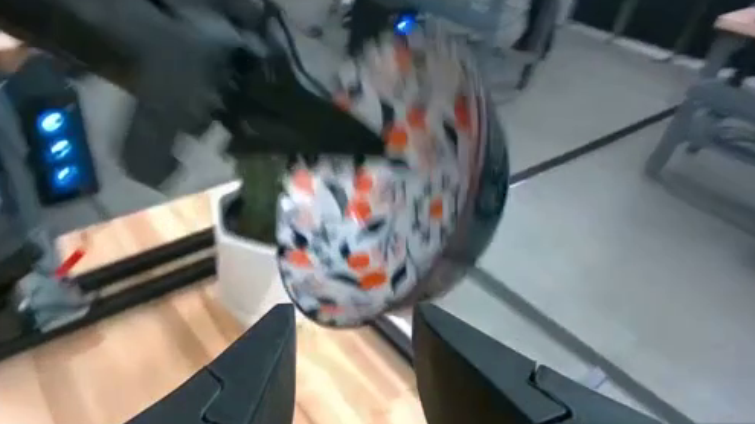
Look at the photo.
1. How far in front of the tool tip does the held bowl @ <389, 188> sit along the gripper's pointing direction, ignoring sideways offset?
14.8 cm.
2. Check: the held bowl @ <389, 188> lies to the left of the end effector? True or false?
False.
